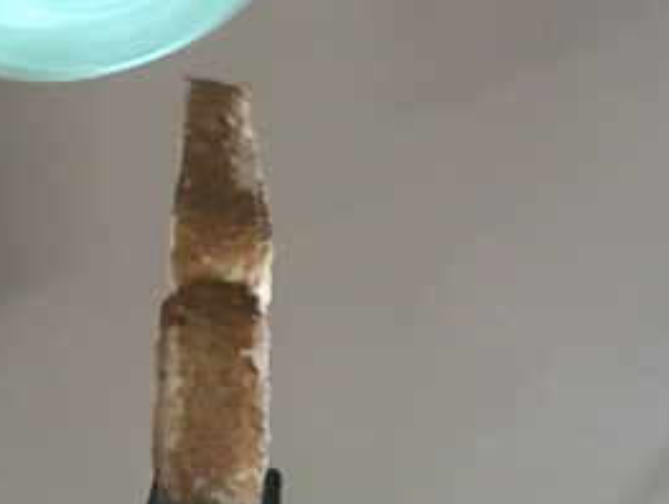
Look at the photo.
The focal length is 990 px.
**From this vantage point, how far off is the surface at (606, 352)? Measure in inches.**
Close to 25.5 in.

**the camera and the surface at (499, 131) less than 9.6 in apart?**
No.

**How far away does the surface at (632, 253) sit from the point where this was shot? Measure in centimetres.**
Around 61.2 cm.

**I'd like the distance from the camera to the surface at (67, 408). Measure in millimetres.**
About 529 mm.

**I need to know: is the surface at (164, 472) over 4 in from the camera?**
Yes.

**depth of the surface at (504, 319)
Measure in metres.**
Maybe 0.605 m.

